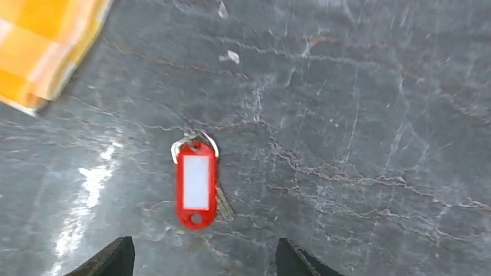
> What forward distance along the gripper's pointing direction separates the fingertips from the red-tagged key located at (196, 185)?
Looks like 60 mm.
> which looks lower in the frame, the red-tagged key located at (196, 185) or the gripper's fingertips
In the frame, the gripper's fingertips appear lower than the red-tagged key located at (196, 185).
